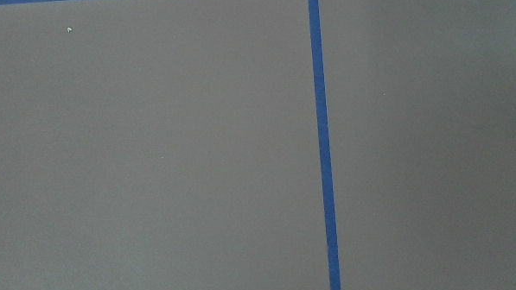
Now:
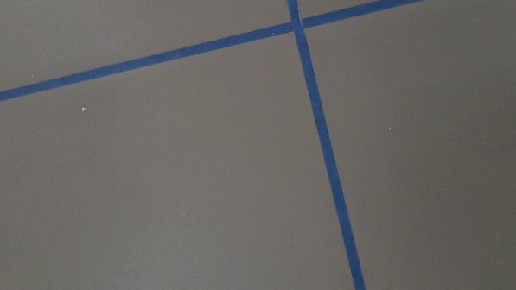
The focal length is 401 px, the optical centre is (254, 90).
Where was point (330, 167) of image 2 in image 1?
[322, 123]
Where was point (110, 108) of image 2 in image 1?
[100, 32]
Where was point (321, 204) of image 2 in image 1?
[308, 159]
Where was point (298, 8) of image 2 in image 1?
out of view
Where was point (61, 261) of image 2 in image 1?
[14, 191]
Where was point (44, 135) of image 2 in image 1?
[19, 51]
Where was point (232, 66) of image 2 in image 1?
[239, 8]
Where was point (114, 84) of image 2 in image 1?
[109, 7]
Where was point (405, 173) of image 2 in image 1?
[393, 138]
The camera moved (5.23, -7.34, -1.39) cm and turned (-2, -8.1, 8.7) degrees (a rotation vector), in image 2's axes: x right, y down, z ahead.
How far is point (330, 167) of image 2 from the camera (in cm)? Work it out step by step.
Same point in image 1: (322, 123)
Lens distortion: small
With the camera's turn undone = (322, 123) rotated by (2, 8.1, -8.7) degrees = (385, 94)
Disparity in y = 94 - 167 = -73 px
Pixels from centre = 94 - 90 = 4 px
Depth = (focal length * move down - pixels from centre * move ahead) / disparity = (401 * (-7.34) - 4 * (-1.39)) / (-73) = (-2943.34 - (-5.56)) / (-73) = -2937.78 / (-73) = 40.2 cm
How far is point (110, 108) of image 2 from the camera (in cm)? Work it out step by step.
Same point in image 1: (100, 32)
Lens distortion: small
With the camera's turn undone = (100, 32) rotated by (2, 8.1, -8.7) degrees = (154, 39)
Disparity in y = 39 - 108 = -69 px
Pixels from centre = 39 - 90 = -51 px
Depth = (focal length * move down - pixels from centre * move ahead) / disparity = (401 * (-7.34) - (-51) * (-1.39)) / (-69) = (-2943.34 - 70.89) / (-69) = -3014.23 / (-69) = 43.7 cm
